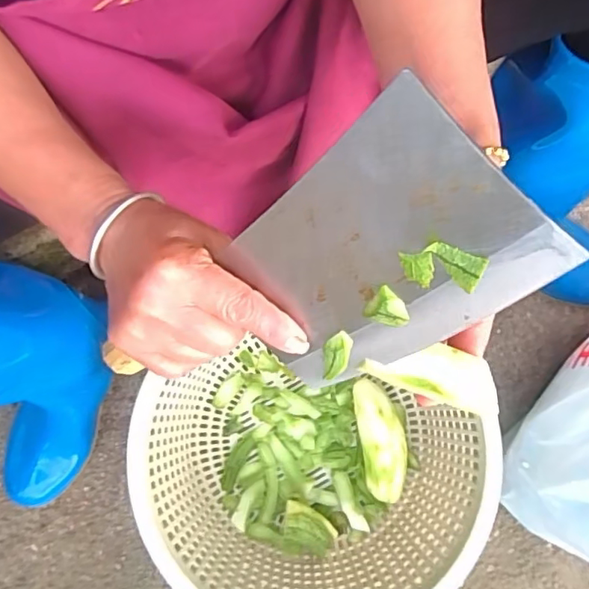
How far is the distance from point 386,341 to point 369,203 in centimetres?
8.1

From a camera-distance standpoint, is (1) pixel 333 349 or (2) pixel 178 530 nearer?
(1) pixel 333 349

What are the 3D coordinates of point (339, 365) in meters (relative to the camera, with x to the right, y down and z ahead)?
(0.025, 0.039, 0.297)

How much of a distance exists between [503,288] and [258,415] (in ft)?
1.34

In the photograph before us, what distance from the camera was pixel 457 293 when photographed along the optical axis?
0.24 metres

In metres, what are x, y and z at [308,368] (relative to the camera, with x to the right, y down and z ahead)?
(0.008, 0.042, 0.311)

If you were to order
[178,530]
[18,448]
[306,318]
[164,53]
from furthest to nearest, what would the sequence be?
[18,448] → [178,530] → [164,53] → [306,318]

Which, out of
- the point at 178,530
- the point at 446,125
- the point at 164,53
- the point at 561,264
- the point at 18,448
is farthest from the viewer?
the point at 18,448

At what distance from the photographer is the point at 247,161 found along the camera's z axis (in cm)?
40.6

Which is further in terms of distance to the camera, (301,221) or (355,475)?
(355,475)

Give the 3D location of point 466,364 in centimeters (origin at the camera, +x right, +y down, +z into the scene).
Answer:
(9.1, 3.7, 28.9)

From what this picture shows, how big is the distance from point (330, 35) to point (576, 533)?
0.46 meters

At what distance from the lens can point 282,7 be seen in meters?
0.35

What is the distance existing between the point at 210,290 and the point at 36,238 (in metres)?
0.31

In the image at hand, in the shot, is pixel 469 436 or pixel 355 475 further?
pixel 355 475

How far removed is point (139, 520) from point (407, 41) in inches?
16.46

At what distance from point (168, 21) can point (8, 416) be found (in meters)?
0.49

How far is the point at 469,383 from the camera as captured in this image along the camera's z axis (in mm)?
285

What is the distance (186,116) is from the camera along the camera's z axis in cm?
34.7

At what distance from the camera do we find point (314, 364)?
0.31m

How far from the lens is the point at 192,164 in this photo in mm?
414

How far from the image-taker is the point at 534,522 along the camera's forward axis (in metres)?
0.53

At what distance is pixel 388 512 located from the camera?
0.58 meters
